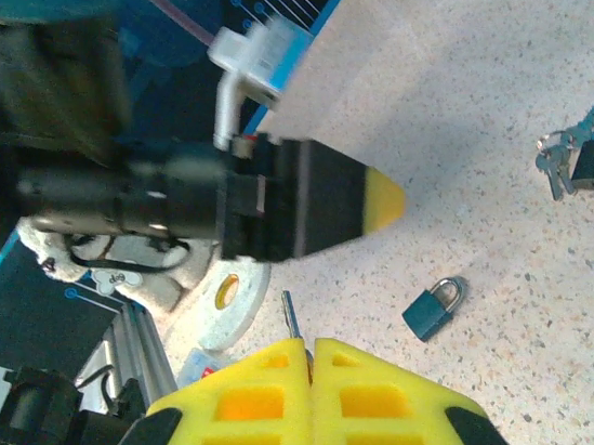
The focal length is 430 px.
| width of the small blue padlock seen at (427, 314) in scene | 0.023 metres |
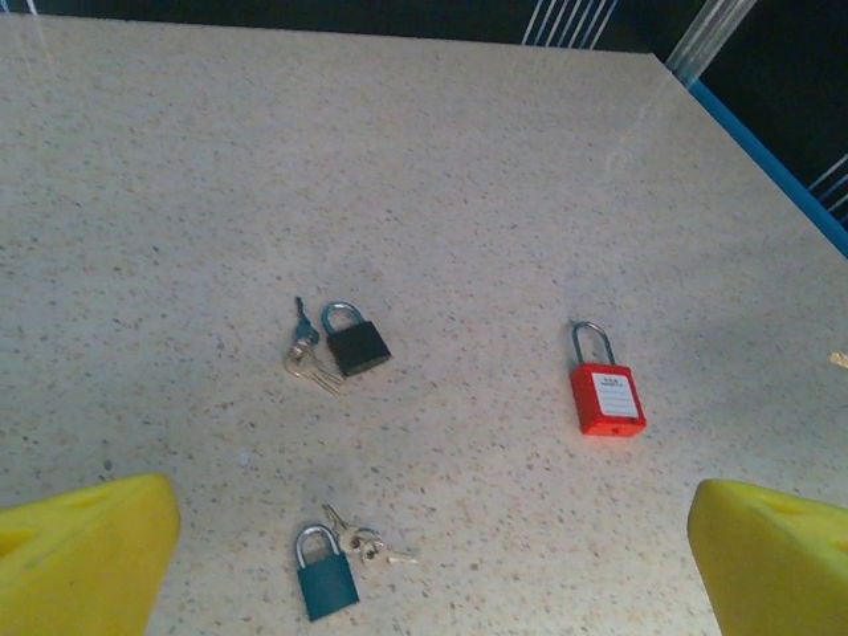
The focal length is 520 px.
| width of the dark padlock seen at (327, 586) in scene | 0.024 metres |
